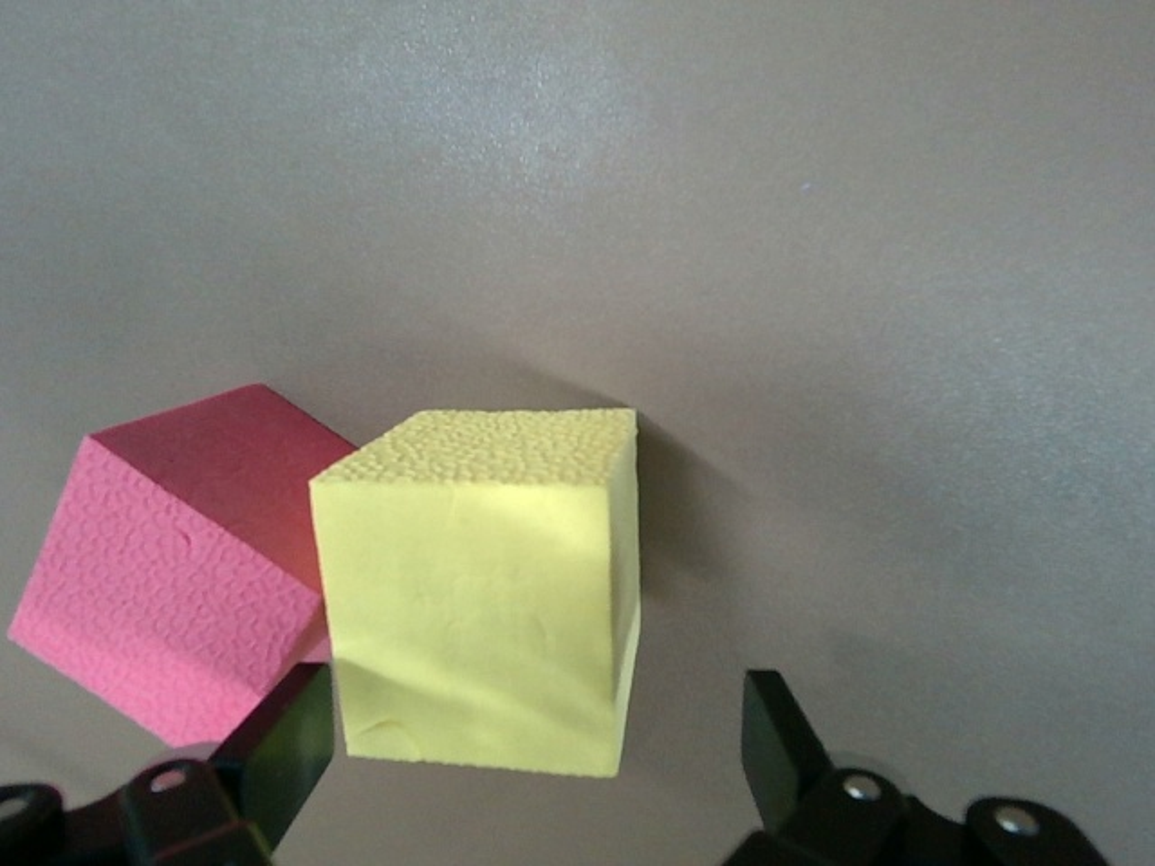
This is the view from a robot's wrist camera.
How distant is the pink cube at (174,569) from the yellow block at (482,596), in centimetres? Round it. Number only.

7

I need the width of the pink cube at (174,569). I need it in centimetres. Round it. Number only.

6

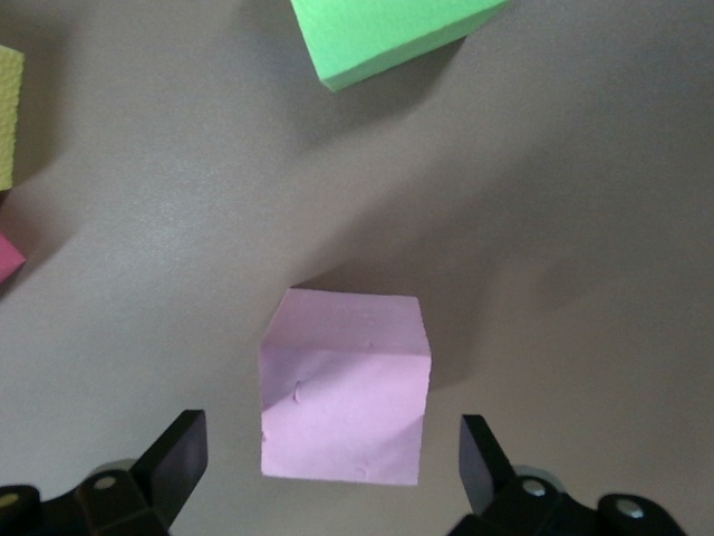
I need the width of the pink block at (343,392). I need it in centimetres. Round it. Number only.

6

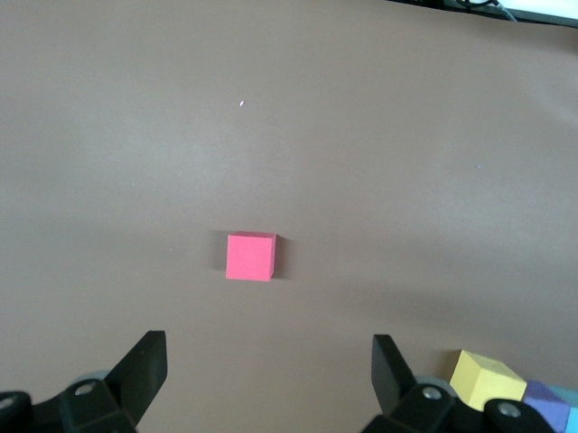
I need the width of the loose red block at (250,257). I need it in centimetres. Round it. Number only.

6

